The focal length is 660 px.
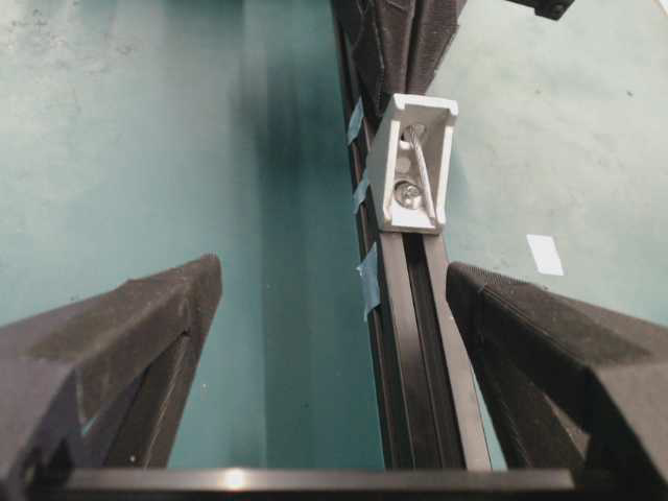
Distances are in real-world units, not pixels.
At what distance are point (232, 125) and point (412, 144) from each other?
0.276 ft

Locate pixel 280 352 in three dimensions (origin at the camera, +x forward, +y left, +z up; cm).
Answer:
(19.8, 1.3, -3.2)

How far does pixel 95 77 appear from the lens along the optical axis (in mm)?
248

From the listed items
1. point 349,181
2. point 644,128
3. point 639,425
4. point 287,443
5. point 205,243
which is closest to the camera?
point 639,425

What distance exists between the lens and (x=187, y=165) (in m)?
0.233

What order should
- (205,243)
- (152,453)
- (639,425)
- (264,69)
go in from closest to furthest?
(639,425)
(152,453)
(205,243)
(264,69)

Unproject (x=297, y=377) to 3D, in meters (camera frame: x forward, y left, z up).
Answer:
(0.195, 0.007, -0.039)

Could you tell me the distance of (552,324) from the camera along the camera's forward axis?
0.112m

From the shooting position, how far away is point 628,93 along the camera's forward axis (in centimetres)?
32.4

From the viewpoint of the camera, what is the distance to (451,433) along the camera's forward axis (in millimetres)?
157

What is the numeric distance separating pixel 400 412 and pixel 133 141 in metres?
0.136

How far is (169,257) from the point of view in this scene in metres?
0.209

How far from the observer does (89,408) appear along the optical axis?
9.0 centimetres

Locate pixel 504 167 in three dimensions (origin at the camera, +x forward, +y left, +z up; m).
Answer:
(0.271, -0.074, 0.032)

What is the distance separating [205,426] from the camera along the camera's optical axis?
180 millimetres

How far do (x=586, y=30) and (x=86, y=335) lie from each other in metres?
0.332

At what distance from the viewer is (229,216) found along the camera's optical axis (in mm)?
224

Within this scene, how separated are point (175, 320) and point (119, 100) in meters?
0.141

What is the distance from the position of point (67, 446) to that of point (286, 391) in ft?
0.353

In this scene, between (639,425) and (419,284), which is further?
(419,284)

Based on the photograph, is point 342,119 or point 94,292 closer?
point 94,292

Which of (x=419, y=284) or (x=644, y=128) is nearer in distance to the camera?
(x=419, y=284)

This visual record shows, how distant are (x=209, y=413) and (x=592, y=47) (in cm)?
27.7
